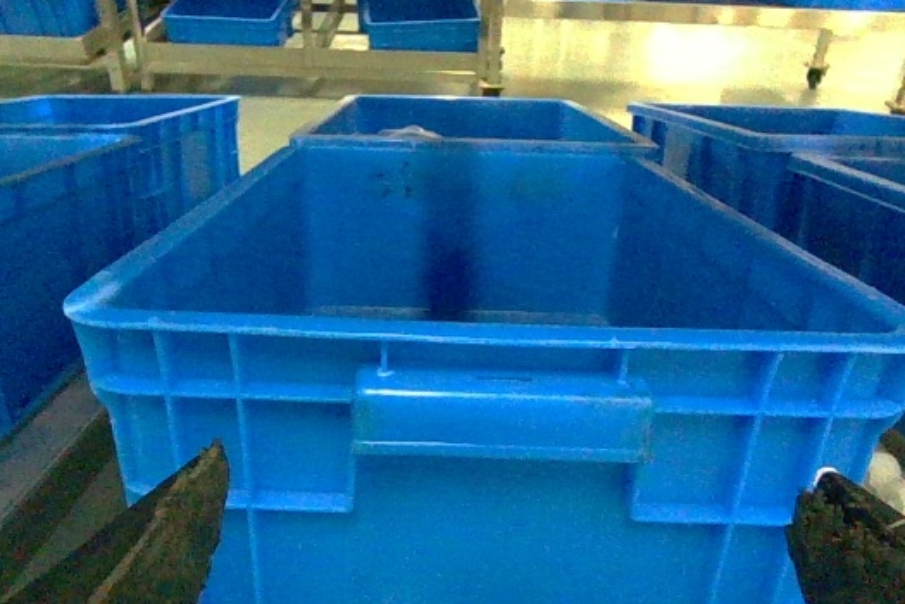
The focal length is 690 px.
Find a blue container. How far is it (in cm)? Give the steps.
Position in the image: (524, 397)
Edges: (97, 393), (897, 419)
Size in pixels = √((897 - 97)² + (419 - 393)²) = 800 px
True size ≈ 29.9 cm
Distance = focal length × true size / size in pixels = 690 × 29.9 / 800 = 25.8 cm
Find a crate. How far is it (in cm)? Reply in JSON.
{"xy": [735, 151], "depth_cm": 71.5}
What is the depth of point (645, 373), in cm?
24.3
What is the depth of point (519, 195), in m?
0.637
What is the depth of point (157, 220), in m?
0.764
